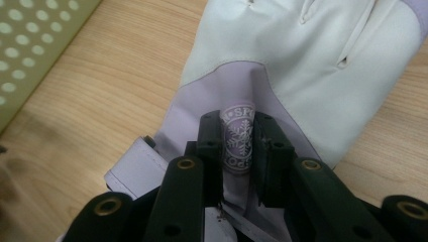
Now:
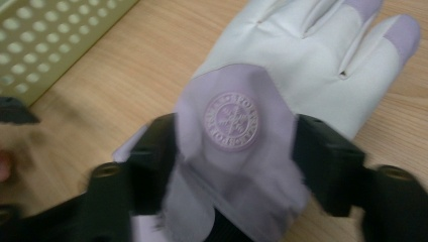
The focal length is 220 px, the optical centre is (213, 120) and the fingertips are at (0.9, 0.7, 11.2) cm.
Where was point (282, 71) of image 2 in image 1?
[282, 64]
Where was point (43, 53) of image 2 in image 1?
[5, 71]
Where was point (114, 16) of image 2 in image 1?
[80, 18]
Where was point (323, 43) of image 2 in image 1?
[325, 25]
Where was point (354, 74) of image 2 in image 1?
[355, 59]
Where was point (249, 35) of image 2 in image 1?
[242, 21]
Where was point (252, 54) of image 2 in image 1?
[248, 47]
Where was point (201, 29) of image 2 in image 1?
[178, 20]
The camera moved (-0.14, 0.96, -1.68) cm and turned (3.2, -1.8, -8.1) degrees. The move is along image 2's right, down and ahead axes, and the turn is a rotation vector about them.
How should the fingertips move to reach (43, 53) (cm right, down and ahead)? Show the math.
Match in image 1: (5, 71)
Lens distortion: small
Without the rotation = (5, 71) rotated by (-3.2, 1.8, 8.1) degrees = (28, 58)
Disparity in x = 28 - 43 = -15 px
Pixels from centre = 28 - 213 = -185 px
Depth = (focal length × move right - pixels from centre × move ahead) / disparity = (220 × (-0.14) - (-185) × (-1.68)) / (-15) = (-30.8 - 310.8) / (-15) = -341.6 / (-15) = 22.8 cm
Right of the camera ≈ -17.8 cm
Down from the camera ≈ -7.0 cm
From the fingertips = (right, down, depth) - fingertips = (-17.8, -7.0, 22.8) - (0.9, 0.7, 11.2) = (-18.7, -7.7, 11.6) cm
Between the fingers? no
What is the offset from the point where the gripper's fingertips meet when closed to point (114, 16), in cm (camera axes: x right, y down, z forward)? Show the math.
Match in image 1: (80, 18)
Lens distortion: small
Without the rotation = (80, 18) rotated by (-3.2, 1.8, 8.1) degrees = (107, 18)
Disparity in x = 107 - 114 = -7 px, too small to triangulate
Depth by eye ≈ 26.8 cm
Right of the camera ≈ -12.2 cm
Down from the camera ≈ -12.8 cm
From the fingertips = (right, down, depth) - fingertips = (-12.2, -12.8, 26.8) - (0.9, 0.7, 11.2) = (-13.1, -13.5, 15.6) cm
Between the fingers? no
